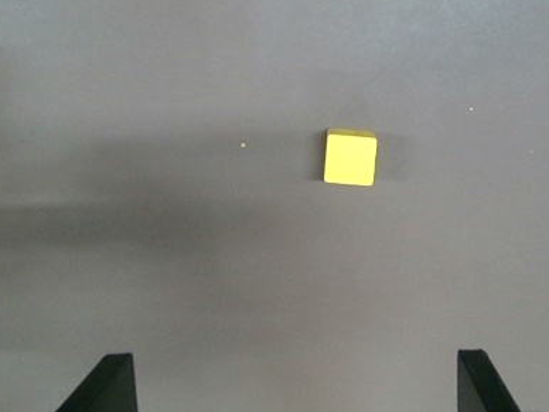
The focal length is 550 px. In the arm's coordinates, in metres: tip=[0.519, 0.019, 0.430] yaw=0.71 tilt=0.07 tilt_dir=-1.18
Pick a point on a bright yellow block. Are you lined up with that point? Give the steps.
Bright yellow block: at (350, 166)
Spot straight below the gripper: (327, 149)
Gap right in the image ≈ 0.023 m
Gap up in the image ≈ -0.017 m
Image right, in the arm's axes = (cos(yaw), sin(yaw)) = (cos(0.71), sin(0.71)) = (0.758, 0.652)
Image up, in the arm's axes = (-sin(yaw), cos(yaw)) = (-0.652, 0.758)
Move = gap right × image right + gap up × image up = 0.023 × (0.758, 0.652) + (-0.017) × (-0.652, 0.758) = (0.029, 0.002) m
Goal = tip + move = (0.519, 0.019) + (0.029, 0.002) = (0.548, 0.021) m
Length of the move = √(0.029² + 0.002²) = 0.029 m
Lined up (within 0.02 m)? 0.029 ≥ 0.02, so no
